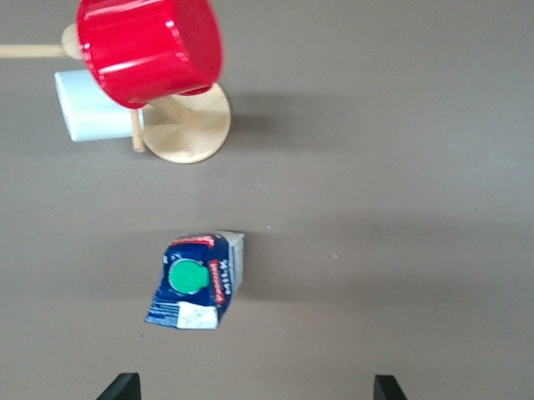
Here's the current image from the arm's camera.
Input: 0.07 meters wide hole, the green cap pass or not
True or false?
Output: True
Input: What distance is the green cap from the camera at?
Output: 0.373 meters
